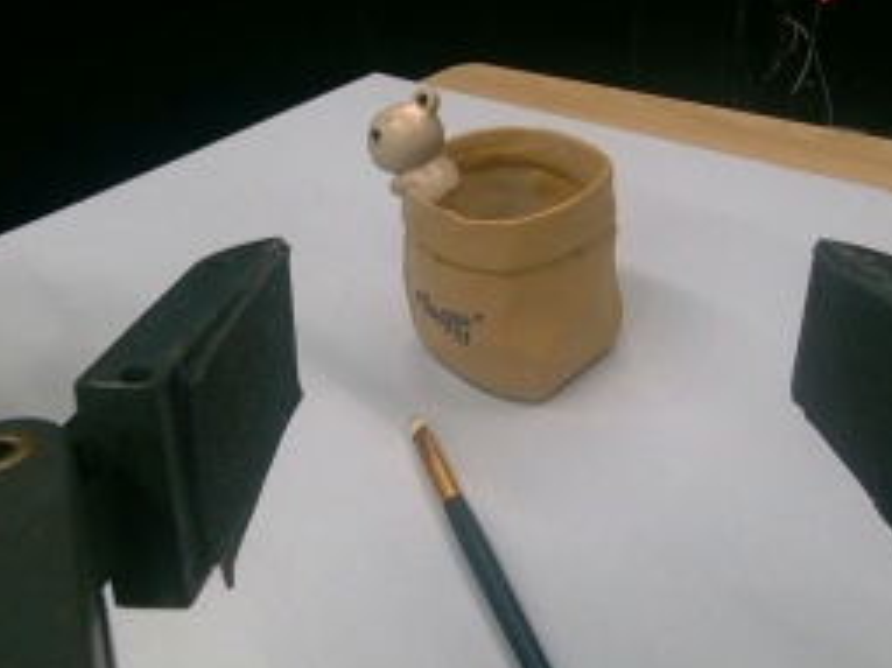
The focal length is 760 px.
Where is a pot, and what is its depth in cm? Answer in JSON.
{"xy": [512, 271], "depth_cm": 24.5}
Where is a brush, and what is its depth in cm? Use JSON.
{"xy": [484, 554], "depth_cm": 21.8}
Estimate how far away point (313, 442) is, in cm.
27.4
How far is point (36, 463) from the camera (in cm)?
6.4
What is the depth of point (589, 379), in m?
0.283
